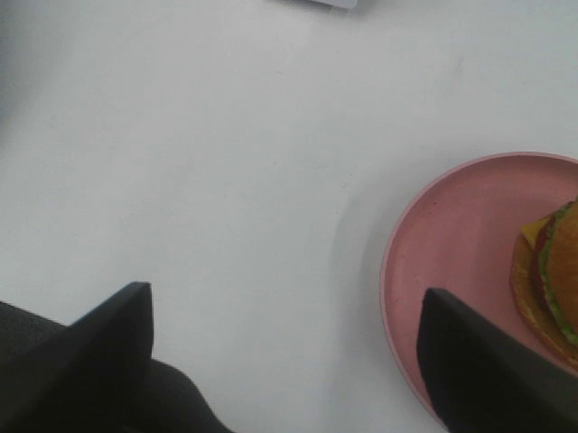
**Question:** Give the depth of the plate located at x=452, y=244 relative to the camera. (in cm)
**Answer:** 30.4 centimeters.

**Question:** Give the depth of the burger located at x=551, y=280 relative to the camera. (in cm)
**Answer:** 24.7 centimeters.

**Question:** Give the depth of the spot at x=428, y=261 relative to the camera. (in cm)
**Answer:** 30.1 centimeters.

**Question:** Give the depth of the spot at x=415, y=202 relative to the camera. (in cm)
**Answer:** 29.6 centimeters.

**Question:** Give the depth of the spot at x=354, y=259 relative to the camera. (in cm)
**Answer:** 30.9 centimeters.

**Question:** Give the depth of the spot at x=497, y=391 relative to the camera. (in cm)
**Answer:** 9.6 centimeters.

